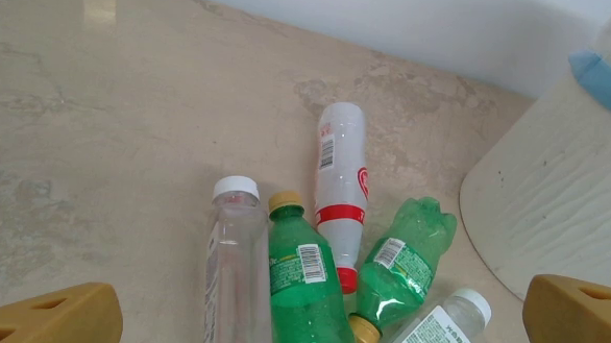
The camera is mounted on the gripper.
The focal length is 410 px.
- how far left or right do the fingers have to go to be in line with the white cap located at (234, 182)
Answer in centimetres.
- left: 7.2 cm
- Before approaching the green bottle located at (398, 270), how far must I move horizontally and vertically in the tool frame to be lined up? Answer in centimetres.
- right: 7.1 cm and down: 17.9 cm
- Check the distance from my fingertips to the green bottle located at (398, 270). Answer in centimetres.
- 28.0 cm
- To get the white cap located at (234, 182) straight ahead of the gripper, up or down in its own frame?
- down
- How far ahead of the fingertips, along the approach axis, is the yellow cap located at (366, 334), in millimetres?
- 161 mm
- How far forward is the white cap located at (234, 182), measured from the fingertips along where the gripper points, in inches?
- 9.1 in
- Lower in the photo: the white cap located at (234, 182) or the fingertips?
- the fingertips
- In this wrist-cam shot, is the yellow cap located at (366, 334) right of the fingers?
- yes
